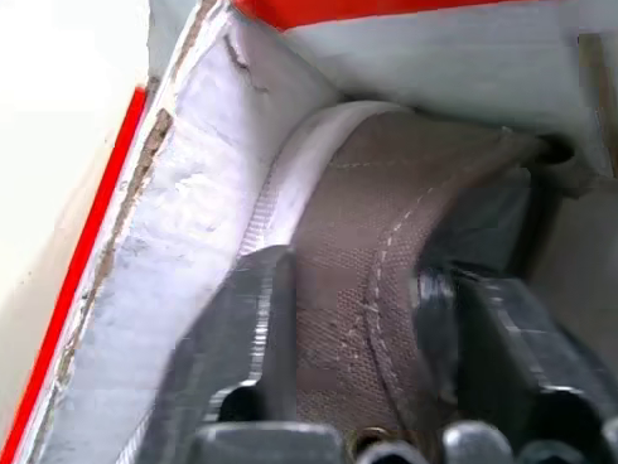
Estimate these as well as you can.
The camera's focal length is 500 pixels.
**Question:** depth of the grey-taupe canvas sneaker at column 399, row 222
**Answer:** ~9.0 centimeters

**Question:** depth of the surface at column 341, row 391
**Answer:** ~8.5 centimeters

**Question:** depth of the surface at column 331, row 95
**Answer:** ~11.9 centimeters

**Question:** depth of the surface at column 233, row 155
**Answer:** ~10.9 centimeters

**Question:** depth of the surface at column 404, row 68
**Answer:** ~10.0 centimeters

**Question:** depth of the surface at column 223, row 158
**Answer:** ~10.7 centimeters

